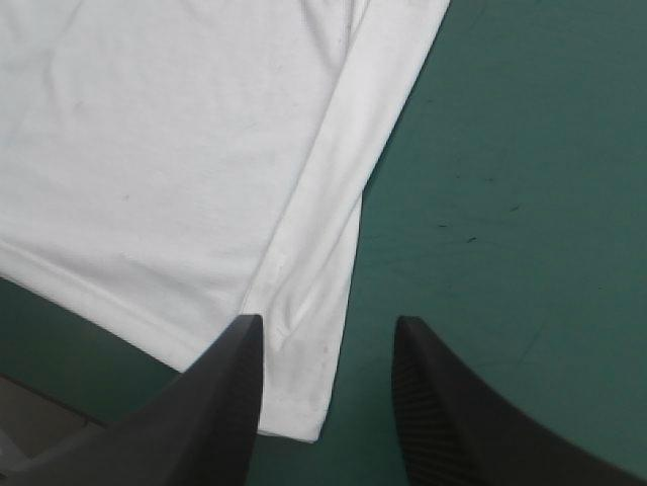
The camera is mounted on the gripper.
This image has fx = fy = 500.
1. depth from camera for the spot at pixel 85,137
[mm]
361 mm
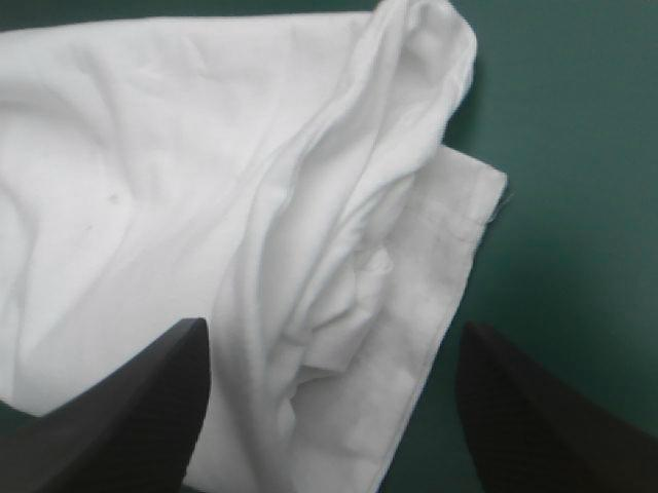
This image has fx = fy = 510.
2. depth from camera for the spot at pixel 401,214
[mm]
174 mm
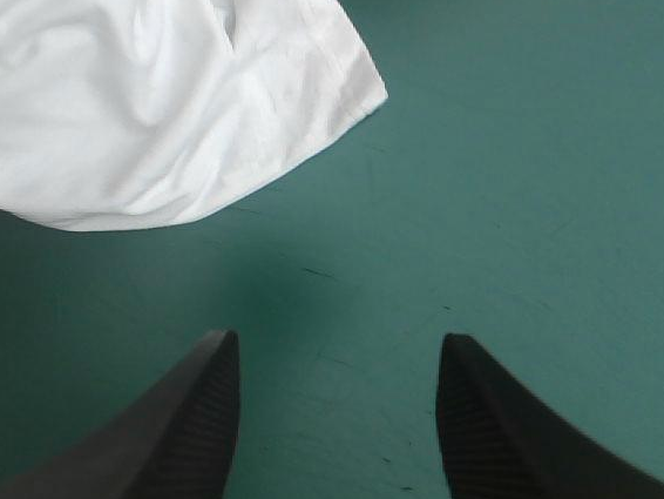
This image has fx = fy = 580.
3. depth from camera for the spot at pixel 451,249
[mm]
330 mm
